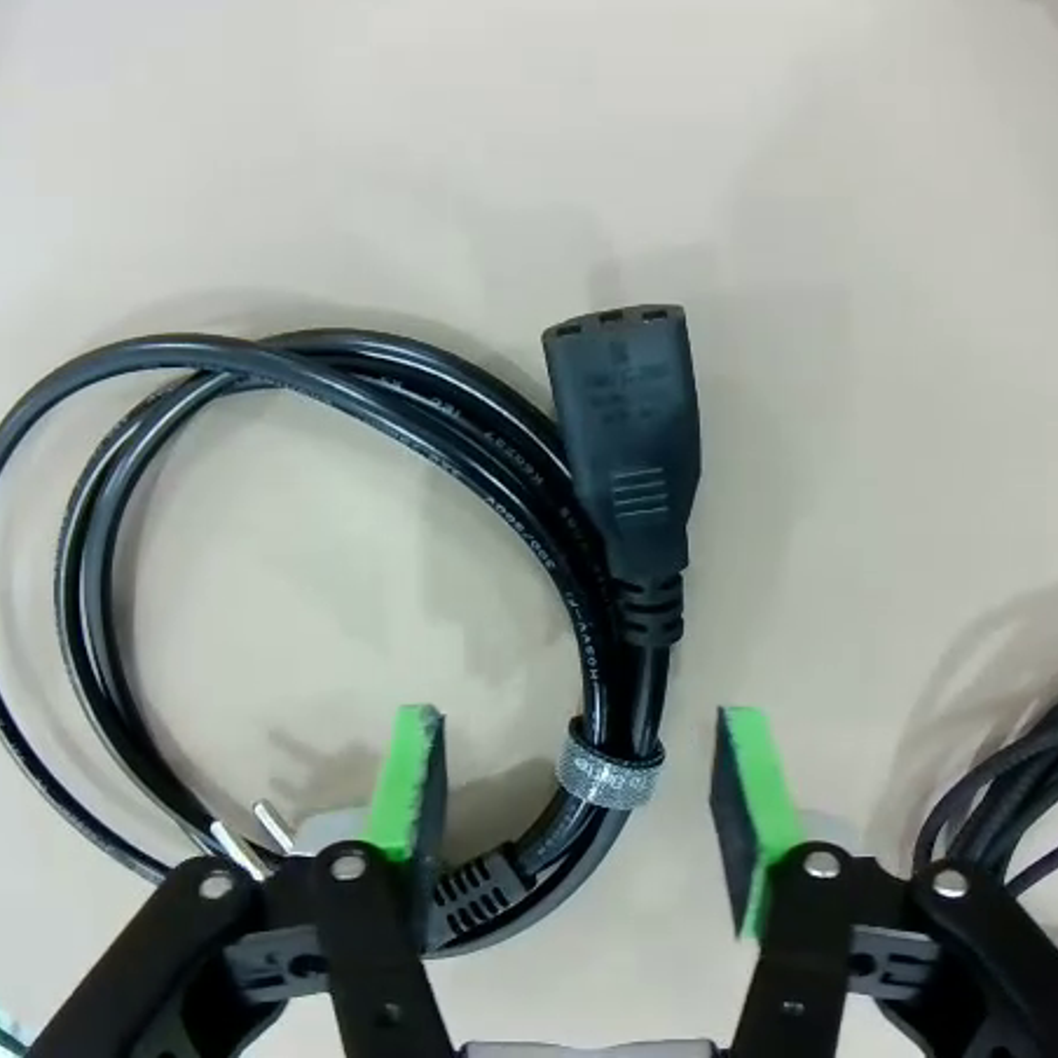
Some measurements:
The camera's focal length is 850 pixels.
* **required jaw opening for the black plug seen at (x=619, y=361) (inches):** 0.8
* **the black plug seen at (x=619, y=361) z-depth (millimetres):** 130
